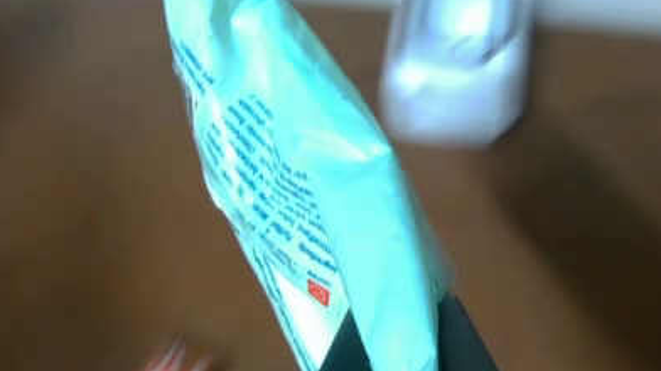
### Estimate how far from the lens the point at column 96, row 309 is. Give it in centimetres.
The point at column 96, row 309 sits about 41.6 cm away.

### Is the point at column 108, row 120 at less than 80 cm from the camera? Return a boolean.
true

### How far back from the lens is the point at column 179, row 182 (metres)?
0.462 m or so.

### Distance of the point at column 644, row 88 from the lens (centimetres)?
It's 39.8 cm away.

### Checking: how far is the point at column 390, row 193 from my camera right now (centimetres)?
8.2 cm from the camera.

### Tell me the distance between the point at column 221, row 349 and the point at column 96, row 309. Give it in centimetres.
It's about 10.5 cm.

